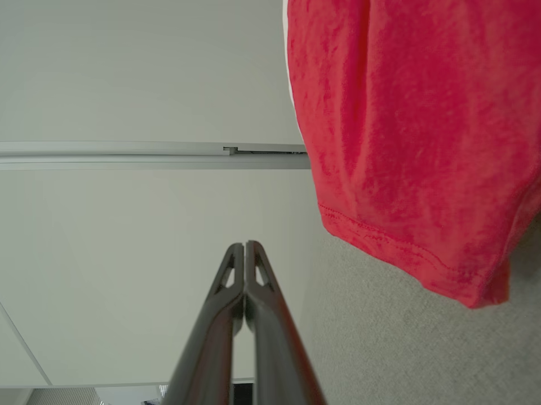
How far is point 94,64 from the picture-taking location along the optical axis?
1.792 feet

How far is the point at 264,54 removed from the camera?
1.980ft

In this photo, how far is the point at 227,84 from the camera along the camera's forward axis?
1.978 feet

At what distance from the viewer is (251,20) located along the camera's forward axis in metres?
0.584

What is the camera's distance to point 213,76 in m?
0.594

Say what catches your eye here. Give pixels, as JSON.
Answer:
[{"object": "garment", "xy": [420, 141]}]

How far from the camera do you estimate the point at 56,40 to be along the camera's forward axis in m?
0.526

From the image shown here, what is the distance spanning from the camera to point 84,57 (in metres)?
0.542

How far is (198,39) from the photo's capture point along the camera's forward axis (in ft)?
1.900
